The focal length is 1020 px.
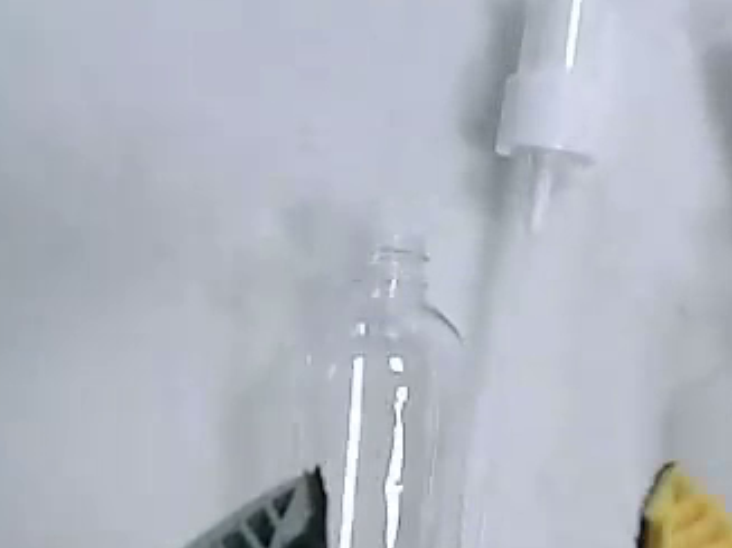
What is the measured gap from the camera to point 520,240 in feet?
0.770

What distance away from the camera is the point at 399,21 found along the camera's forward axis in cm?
23.9

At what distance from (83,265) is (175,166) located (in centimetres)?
3.3

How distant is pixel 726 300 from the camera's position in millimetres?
228

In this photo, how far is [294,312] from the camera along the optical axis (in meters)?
0.243

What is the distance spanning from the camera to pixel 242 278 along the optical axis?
24.4cm

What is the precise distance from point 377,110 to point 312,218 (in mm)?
29

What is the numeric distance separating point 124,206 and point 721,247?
0.459ft

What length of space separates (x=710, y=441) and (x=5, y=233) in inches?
6.90

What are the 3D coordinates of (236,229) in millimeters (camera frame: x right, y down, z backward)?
(-31, -11, -244)

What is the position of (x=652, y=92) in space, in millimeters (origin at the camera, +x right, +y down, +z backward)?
(64, -40, -230)

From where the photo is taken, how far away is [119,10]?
24.7cm

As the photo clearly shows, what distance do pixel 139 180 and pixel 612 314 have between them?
11.6 centimetres

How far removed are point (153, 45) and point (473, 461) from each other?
124 mm

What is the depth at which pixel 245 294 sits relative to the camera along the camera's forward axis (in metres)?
0.244

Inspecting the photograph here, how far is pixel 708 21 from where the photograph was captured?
0.751ft

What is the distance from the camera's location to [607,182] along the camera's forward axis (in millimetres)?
231

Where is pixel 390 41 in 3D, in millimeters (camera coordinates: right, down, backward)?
(6, -54, -239)
